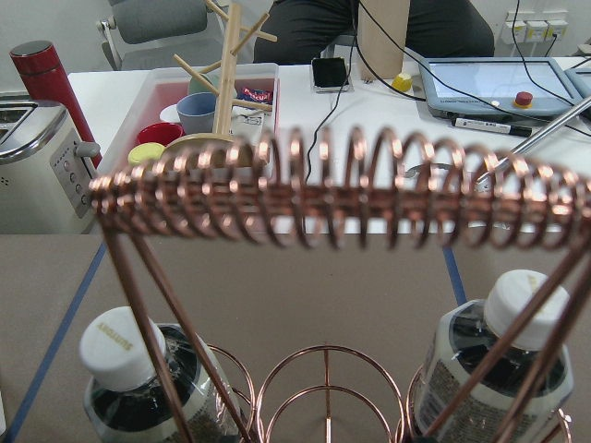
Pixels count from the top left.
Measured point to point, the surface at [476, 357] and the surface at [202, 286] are 33 centimeters apart.
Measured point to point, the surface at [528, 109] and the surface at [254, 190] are 90 centimeters apart.
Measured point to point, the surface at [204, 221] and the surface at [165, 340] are 14 centimeters apart.
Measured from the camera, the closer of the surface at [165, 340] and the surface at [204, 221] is the surface at [204, 221].
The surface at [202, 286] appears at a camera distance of 46 centimeters.
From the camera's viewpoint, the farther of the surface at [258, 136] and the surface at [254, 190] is the surface at [258, 136].
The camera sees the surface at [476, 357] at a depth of 19 centimeters.
